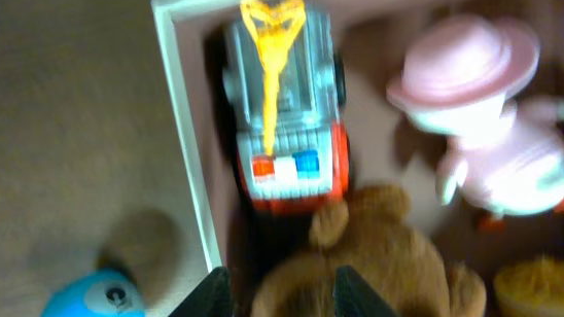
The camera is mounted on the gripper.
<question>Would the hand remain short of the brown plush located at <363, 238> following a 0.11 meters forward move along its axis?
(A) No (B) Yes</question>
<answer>A</answer>
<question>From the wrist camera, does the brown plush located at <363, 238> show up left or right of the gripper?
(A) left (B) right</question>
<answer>B</answer>
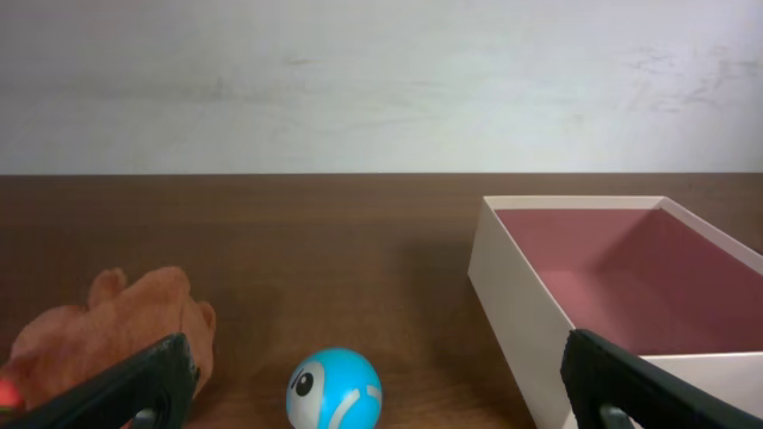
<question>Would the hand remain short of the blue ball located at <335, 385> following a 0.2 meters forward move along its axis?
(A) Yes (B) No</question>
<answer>B</answer>
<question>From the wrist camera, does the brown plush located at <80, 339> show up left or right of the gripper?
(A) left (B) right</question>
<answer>A</answer>
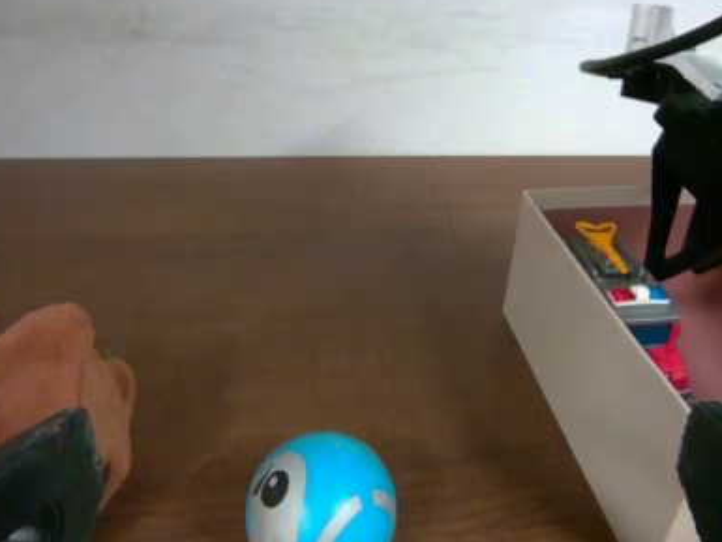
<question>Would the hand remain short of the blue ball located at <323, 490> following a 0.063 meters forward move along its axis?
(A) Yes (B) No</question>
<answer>A</answer>
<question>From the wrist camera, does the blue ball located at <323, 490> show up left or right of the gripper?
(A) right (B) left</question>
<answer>B</answer>
